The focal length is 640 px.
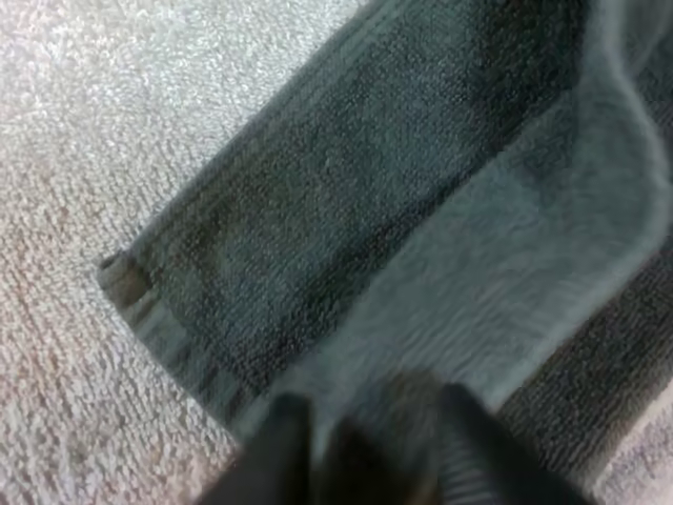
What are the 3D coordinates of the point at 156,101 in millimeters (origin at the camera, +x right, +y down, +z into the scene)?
(-65, -54, 216)

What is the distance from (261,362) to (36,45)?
0.15 meters

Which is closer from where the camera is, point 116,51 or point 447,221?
point 447,221

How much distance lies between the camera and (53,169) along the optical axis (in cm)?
20.8

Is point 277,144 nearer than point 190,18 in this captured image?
Yes

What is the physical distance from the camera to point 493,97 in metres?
0.15

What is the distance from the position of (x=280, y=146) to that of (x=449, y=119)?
0.04 meters

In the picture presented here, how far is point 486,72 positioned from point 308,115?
4.3 cm

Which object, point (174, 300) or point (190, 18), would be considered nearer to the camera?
point (174, 300)

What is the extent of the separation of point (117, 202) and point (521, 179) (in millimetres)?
132

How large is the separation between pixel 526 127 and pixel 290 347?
7.4 centimetres

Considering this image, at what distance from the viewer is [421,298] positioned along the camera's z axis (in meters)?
0.14

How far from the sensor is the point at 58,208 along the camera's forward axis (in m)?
0.21

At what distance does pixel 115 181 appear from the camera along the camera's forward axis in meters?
0.21

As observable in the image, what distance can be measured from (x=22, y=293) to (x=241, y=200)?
4.08 inches

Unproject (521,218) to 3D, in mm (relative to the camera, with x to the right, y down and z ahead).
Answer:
(38, -10, 142)

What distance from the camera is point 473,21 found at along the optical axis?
15.3 centimetres

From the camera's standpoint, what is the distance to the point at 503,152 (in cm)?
14.6

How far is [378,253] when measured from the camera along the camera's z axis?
13.8cm

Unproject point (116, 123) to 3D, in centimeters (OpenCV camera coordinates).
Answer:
(-7.7, -4.6, 21.3)

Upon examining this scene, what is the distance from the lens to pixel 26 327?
20.1cm
